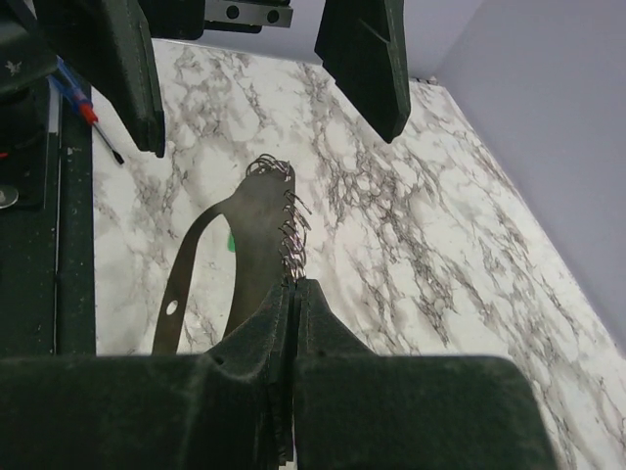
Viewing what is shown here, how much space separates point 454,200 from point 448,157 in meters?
0.111

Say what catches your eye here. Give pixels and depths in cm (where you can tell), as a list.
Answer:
- counter [411, 196]: 60.7 cm
- keyring [262, 220]
- green key [232, 240]

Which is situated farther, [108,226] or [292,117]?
[292,117]

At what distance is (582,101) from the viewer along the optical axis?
0.628 metres

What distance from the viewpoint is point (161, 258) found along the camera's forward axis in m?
0.401

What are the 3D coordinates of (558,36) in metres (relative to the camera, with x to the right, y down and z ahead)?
(0.420, -0.347, 0.655)

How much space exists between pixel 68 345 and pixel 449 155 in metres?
0.653

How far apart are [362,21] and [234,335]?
5.18 inches

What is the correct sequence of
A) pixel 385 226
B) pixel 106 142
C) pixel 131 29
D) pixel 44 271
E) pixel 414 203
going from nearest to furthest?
pixel 131 29 → pixel 44 271 → pixel 106 142 → pixel 385 226 → pixel 414 203

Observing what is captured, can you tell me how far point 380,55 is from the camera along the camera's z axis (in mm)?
147

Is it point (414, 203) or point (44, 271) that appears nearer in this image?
point (44, 271)

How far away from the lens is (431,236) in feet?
1.878

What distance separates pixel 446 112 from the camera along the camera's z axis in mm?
805

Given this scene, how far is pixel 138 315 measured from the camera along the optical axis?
1.187 feet

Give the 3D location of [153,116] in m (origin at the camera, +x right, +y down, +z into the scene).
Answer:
(-0.045, -0.033, 0.105)

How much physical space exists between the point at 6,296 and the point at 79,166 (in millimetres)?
164

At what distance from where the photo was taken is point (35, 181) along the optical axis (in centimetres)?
39.2

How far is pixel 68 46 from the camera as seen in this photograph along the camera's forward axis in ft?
0.425
